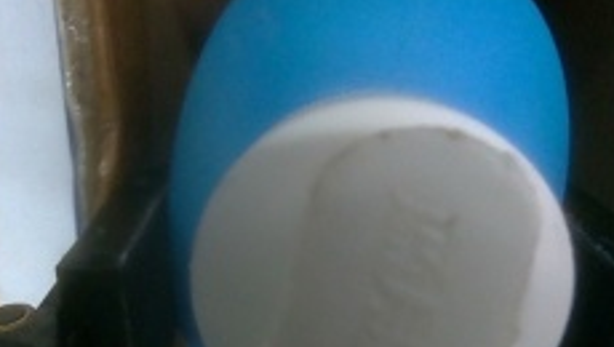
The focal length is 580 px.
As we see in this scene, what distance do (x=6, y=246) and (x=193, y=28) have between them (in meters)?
0.193

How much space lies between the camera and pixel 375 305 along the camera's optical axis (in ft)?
0.220

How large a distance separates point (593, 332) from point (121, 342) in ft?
0.202

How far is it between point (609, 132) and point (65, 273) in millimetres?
109

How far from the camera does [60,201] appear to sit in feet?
0.859

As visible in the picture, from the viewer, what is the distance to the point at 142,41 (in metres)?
0.083

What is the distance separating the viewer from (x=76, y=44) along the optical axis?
0.077 m

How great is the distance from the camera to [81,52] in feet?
0.253

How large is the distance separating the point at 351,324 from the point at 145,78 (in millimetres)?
47

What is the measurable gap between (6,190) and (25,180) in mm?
11

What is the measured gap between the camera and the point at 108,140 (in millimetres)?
83

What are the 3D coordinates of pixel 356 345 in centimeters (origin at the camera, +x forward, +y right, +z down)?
(6.8, 0.6, 2.0)

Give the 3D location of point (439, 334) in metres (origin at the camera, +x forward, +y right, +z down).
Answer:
(0.068, 0.015, 0.019)

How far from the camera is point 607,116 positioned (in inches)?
4.88

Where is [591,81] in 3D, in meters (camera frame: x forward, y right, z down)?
(0.133, 0.064, -0.021)

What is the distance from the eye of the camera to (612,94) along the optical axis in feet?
0.403

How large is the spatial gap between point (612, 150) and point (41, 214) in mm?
236

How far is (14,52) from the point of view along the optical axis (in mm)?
245
